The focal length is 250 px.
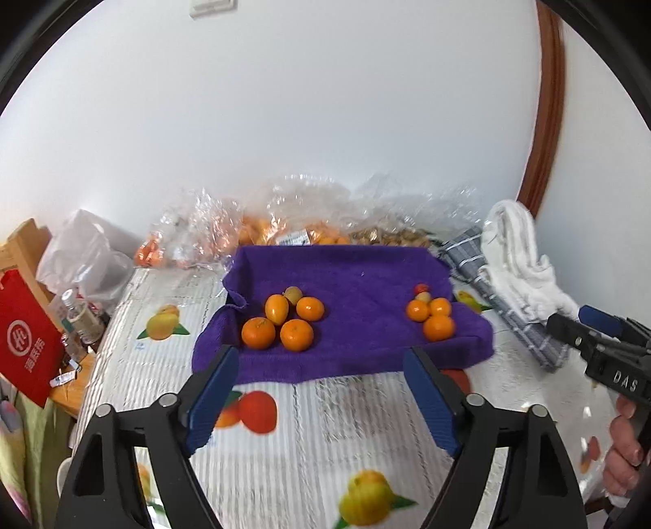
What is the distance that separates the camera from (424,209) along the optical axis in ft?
1.34

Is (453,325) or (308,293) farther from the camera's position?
(308,293)

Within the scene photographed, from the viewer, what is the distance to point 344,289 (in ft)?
1.25

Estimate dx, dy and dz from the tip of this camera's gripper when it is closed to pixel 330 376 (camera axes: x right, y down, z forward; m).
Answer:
(0.010, 0.073, 0.143)

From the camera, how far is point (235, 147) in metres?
0.41

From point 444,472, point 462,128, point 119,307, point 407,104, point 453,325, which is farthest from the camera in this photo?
point 462,128

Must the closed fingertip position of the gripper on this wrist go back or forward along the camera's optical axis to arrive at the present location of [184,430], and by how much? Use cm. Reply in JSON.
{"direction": "back", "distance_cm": 7.1}

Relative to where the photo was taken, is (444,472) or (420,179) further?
(420,179)

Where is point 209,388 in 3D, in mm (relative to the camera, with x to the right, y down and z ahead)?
(-40, 38, 77)

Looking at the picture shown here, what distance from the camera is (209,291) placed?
1.197 feet

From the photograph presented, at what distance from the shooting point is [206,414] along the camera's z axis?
7.1 centimetres

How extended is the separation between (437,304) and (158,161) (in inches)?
22.72

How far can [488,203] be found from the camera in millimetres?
540

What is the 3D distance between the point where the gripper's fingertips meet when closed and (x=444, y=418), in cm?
7.6

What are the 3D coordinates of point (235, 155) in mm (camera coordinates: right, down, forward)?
(-165, -244, 417)

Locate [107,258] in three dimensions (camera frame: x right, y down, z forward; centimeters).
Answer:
(-46.3, -5.2, 39.0)

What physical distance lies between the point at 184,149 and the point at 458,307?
1.838 feet

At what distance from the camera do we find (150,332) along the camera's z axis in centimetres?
29.5

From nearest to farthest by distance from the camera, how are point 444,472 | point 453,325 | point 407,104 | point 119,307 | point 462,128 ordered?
point 444,472
point 453,325
point 119,307
point 407,104
point 462,128

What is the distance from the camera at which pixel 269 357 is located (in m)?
0.25

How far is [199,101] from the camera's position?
1.091 feet

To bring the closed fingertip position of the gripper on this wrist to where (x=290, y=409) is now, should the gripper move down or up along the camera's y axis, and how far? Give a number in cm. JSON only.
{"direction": "down", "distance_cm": 10.2}

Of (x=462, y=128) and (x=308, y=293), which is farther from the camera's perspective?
(x=462, y=128)

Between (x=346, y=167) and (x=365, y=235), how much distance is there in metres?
0.14

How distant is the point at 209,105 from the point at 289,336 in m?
0.43

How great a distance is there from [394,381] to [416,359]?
0.649 feet

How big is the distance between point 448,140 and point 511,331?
410 mm
